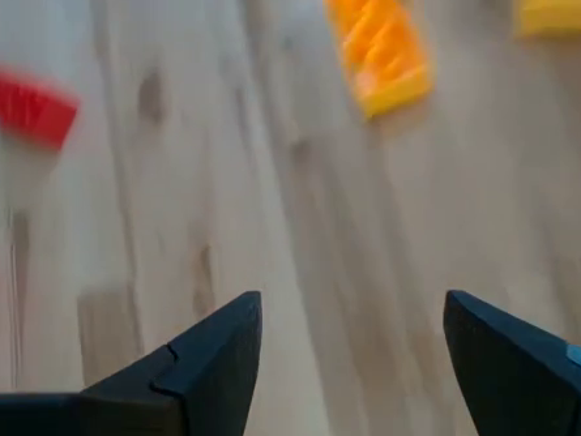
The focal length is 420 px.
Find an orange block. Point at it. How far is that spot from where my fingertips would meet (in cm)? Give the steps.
Where the fingertips would meet: at (358, 308), depth ≈ 10.9 cm
Orange block: at (377, 56), depth ≈ 18.3 cm
Ahead = object depth - fingertip depth = 18.3 - 10.9 = 7.4 cm
Right of the fingertips ≈ 1.6 cm
Down from the fingertips ≈ -9.7 cm
Straight-line distance = sqrt(ahead^2 + right^2 + down^2) = sqrt(7.4^2 + 1.6^2 + (-9.7)^2) = 12.3 cm
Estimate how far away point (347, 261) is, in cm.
19.4
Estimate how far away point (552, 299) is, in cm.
16.7
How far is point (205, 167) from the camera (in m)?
0.224
